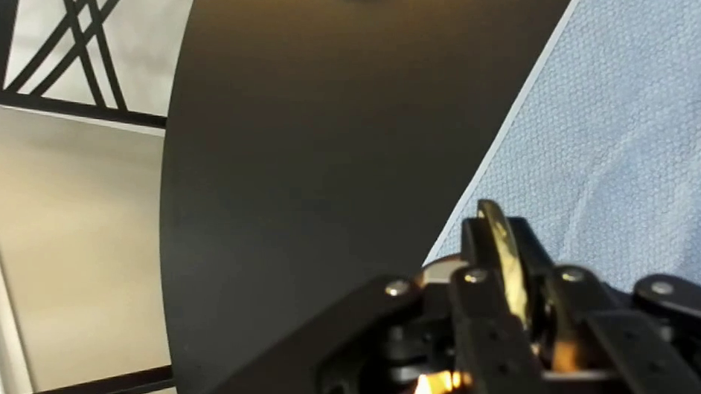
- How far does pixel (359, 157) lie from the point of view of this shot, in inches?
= 20.7
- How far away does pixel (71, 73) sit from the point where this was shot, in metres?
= 1.274
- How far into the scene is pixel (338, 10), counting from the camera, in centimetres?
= 56.8
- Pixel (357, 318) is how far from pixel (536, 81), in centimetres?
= 33.4
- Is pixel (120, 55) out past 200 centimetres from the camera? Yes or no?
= No.
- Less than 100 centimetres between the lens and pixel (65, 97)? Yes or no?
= No.
